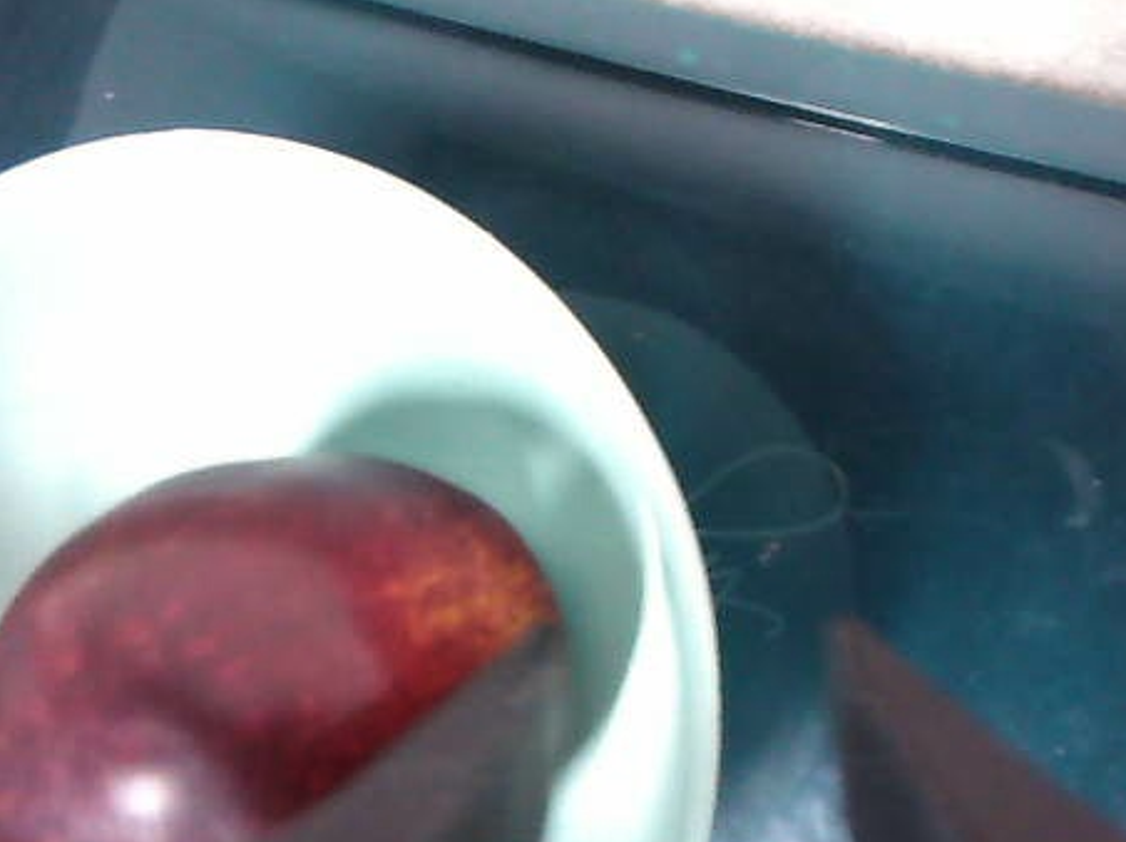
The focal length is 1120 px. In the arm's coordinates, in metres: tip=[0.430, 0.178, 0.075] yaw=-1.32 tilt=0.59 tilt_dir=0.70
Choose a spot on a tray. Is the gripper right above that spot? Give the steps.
Tray: pixel (1067, 443)
Going straight down, the gripper lands at: (699, 658)
Offset right in the image ~ 0.041 m
Offset up in the image ~ 0.027 m
Image right, in the arm's axes = (cos(yaw), sin(yaw)) = (cos(-1.32), sin(-1.32)) = (0.248, -0.969)
Image up, in the arm's axes = (-sin(yaw), cos(yaw)) = (0.969, 0.248)
Move = offset right * image right + offset up * image up = 0.041 * (0.248, -0.969) + 0.027 * (0.969, 0.248) = (0.036, -0.033) m
Goal = tip + move = (0.430, 0.178) + (0.036, -0.033) = (0.466, 0.145) m
Distance to move = sqrt(0.036**2 + (-0.033)**2) = 0.049 m
Lined up (within 0.02 m)? 0.049 >= 0.02, so no
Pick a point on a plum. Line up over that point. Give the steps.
Plum: pixel (247, 676)
Going straight down, the gripper lands at: (699, 658)
Offset right in the image ~ -0.040 m
Offset up in the image ~ -0.001 m
Image right, in the arm's axes = (cos(yaw), sin(yaw)) = (cos(-1.32), sin(-1.32)) = (0.248, -0.969)
Image up, in the arm's axes = (-sin(yaw), cos(yaw)) = (0.969, 0.248)
Move = offset right * image right + offset up * image up = -0.040 * (0.248, -0.969) + (-0.001) * (0.969, 0.248) = (-0.011, 0.039) m
Goal = tip + move = (0.430, 0.178) + (-0.011, 0.039) = (0.419, 0.217) m
Distance to move = sqrt((-0.011)**2 + 0.039**2) = 0.041 m
Lined up before moving (within 0.02 m)? 0.041 >= 0.02, so no
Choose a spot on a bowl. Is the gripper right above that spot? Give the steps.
Bowl: pixel (78, 368)
Going straight down, the gripper lands at: (699, 658)
Offset right in the image ~ -0.081 m
Offset up in the image ~ 0.034 m
Image right, in the arm's axes = (cos(yaw), sin(yaw)) = (cos(-1.32), sin(-1.32)) = (0.248, -0.969)
Image up, in the arm's axes = (-sin(yaw), cos(yaw)) = (0.969, 0.248)
Move = offset right * image right + offset up * image up = -0.081 * (0.248, -0.969) + 0.034 * (0.969, 0.248) = (0.013, 0.087) m
Goal = tip + move = (0.430, 0.178) + (0.013, 0.087) = (0.443, 0.265) m
Distance to move = sqrt(0.013**2 + 0.087**2) = 0.088 m
Lined up (within 0.02 m)? 0.088 >= 0.02, so no
